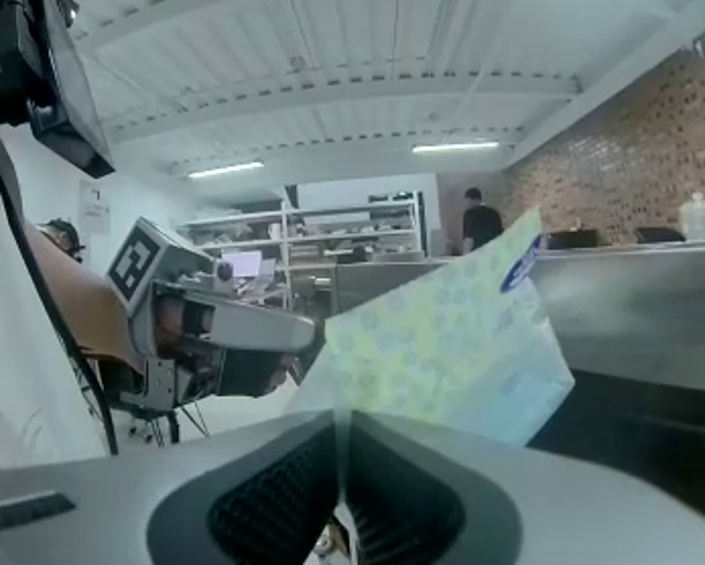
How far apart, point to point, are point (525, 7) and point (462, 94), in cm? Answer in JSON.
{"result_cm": 112.9}
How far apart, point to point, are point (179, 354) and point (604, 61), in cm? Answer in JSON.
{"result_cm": 368.8}
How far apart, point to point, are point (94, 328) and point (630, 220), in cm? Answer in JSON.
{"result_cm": 328.8}
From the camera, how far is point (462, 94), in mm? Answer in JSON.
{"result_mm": 2655}
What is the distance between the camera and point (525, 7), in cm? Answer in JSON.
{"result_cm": 154.3}
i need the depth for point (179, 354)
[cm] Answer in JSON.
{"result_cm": 22.6}
